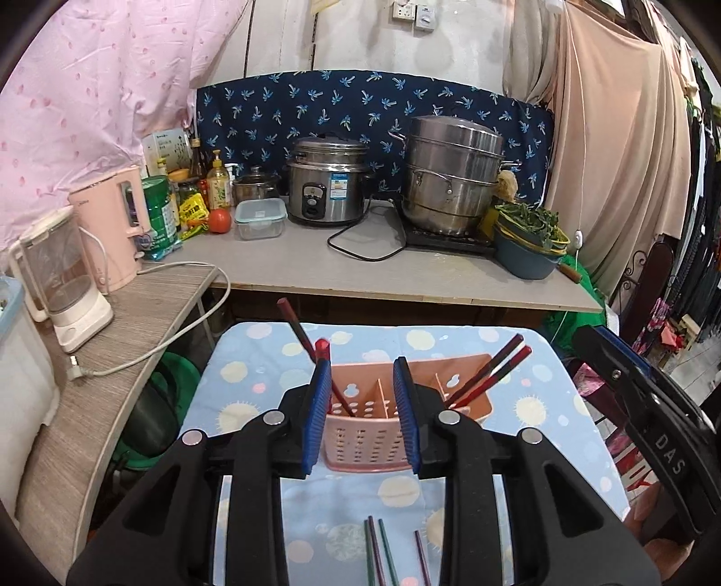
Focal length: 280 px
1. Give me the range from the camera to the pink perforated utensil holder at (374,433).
233 mm
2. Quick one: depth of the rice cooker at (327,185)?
729 mm
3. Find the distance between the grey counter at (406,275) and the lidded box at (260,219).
406 mm
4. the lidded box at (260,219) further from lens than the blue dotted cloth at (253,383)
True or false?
True
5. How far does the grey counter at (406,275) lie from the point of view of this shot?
634 mm
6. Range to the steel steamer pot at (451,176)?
629 mm
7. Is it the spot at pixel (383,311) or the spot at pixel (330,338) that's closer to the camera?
The spot at pixel (330,338)
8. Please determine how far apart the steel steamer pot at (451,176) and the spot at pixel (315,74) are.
639 mm
